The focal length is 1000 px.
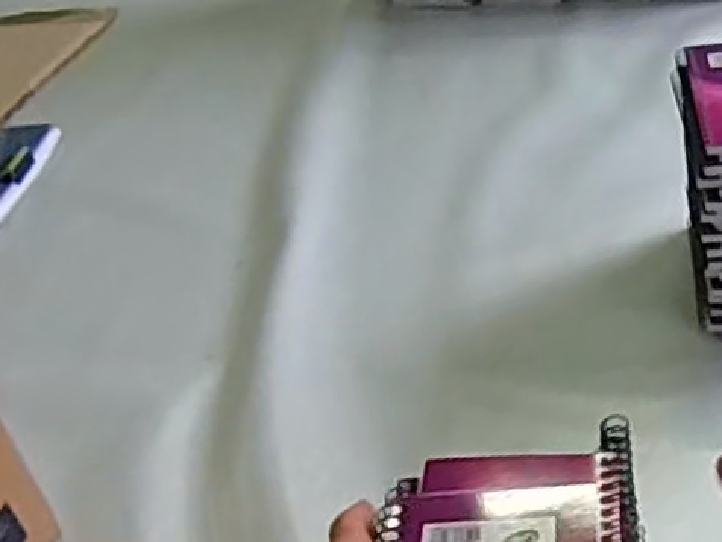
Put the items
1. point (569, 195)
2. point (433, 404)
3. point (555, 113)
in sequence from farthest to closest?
point (555, 113) > point (569, 195) > point (433, 404)

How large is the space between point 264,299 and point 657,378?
11.43 inches

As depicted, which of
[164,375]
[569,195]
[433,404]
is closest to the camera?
[433,404]

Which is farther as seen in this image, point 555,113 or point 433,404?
point 555,113

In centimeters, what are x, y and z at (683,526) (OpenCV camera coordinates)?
(16.8, 13.4, 50.2)

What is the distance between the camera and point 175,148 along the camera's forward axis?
3.133ft

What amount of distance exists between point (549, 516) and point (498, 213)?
0.440 metres

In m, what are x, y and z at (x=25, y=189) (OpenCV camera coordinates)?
(-0.272, -0.069, 0.922)

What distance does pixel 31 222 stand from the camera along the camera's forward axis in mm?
885

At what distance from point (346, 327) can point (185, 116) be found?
0.389 m

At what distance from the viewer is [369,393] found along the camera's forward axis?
0.645 meters

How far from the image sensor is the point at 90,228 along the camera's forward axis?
0.865 metres

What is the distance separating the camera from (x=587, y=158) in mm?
829

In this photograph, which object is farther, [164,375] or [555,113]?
[555,113]

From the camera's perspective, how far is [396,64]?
40.53 inches

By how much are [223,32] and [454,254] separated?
1.822ft

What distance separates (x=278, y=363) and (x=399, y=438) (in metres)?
0.112

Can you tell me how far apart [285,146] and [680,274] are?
0.392 m

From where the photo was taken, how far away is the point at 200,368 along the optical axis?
27.80 inches

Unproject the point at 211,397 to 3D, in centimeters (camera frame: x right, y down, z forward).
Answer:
(-9.0, 8.0, 67.6)

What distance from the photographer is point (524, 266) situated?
0.731m

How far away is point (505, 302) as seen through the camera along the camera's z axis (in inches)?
27.71
